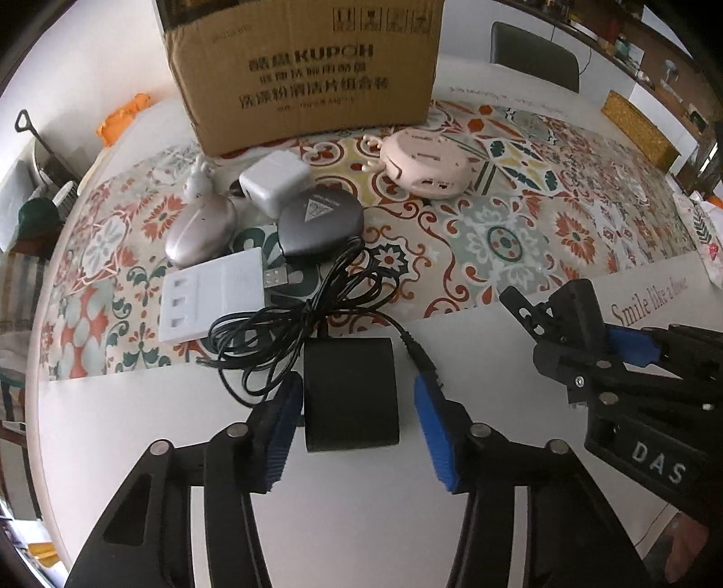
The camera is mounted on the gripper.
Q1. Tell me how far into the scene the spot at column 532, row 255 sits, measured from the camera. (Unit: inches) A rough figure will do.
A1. 7

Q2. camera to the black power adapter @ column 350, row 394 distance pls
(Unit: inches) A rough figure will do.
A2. 5

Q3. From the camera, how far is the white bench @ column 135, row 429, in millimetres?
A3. 127

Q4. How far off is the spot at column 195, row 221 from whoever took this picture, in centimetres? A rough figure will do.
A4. 16

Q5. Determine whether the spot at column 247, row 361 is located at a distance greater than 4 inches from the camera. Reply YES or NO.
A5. YES.

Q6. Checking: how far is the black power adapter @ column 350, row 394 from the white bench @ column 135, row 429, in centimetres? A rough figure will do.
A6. 15

